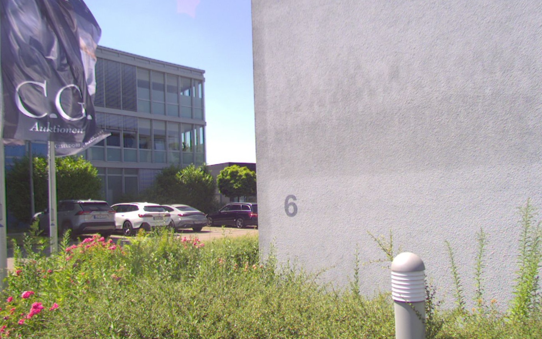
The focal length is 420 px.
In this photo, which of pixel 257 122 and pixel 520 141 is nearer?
pixel 520 141

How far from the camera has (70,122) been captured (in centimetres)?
595

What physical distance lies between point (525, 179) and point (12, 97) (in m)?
6.78

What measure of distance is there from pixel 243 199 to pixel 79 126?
30.7m

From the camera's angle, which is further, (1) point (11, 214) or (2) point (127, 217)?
(1) point (11, 214)

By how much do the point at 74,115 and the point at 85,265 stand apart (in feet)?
12.2

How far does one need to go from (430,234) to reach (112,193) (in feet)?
87.0

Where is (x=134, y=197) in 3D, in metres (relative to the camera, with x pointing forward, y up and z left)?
(27.53, -1.81, 8.92)

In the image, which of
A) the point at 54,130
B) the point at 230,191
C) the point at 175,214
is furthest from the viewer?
the point at 230,191

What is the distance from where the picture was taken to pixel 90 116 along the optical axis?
590 centimetres

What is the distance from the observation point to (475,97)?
18.8 feet

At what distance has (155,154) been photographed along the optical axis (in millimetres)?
31730

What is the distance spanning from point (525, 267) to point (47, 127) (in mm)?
6648

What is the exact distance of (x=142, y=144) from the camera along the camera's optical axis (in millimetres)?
36293

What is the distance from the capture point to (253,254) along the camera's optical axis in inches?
434

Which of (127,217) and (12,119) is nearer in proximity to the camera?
(12,119)

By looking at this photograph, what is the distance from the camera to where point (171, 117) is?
32.8 m

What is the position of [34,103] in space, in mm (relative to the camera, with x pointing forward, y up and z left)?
(5779, 852, 3185)

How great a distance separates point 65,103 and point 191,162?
91.8 ft

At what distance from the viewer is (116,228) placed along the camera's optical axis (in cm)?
1951

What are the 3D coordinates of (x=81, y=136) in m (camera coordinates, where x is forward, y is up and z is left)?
(5.78, 0.43, 2.58)

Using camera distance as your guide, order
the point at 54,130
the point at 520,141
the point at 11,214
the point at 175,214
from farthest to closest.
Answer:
the point at 11,214 > the point at 175,214 > the point at 54,130 > the point at 520,141

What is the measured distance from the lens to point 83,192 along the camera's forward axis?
2319 cm
